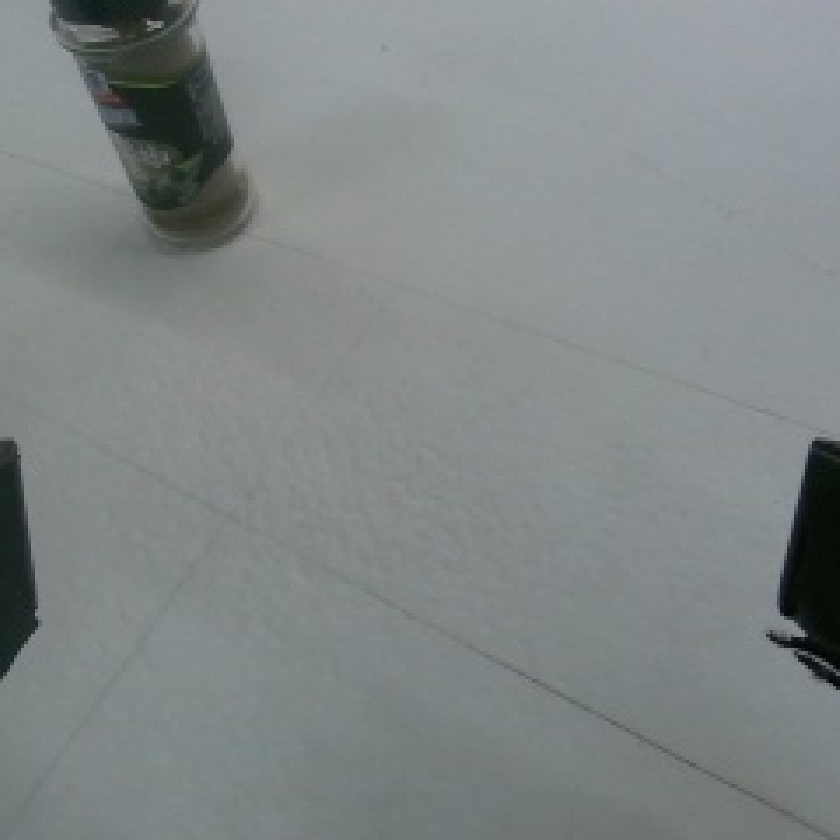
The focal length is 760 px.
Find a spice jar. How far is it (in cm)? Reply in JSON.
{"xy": [166, 120], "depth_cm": 22.3}
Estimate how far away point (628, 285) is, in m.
0.23
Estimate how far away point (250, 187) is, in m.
0.27
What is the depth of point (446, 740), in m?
0.17
